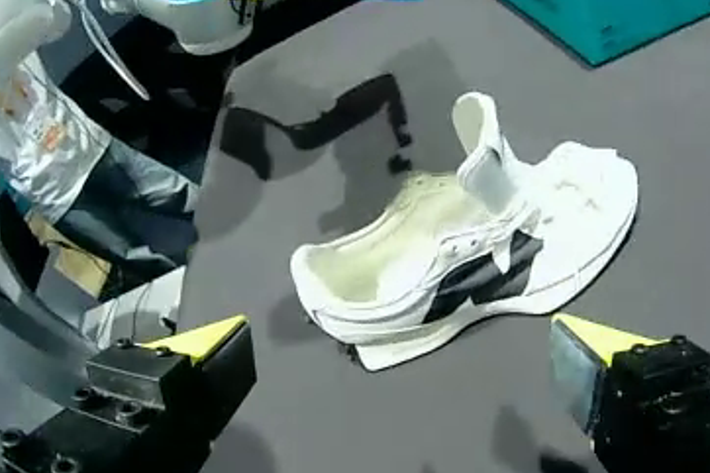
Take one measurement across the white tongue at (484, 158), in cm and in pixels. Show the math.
Real span ~ 7.3 cm
Edges: (477, 94), (491, 210)
Span in the image = sqrt((491 - 477)**2 + (210 - 94)**2) = 117 px
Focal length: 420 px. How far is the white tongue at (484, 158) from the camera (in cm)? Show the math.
Depth = focal length * real span / span in the image = 420 * 7.3 / 117 = 26.2 cm
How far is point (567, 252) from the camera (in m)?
0.29
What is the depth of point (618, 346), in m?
0.09
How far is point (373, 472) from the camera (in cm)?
26.6
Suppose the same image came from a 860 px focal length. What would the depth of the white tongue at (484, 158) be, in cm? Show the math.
Depth = focal length * real span / span in the image = 860 * 7.3 / 117 = 53.7 cm
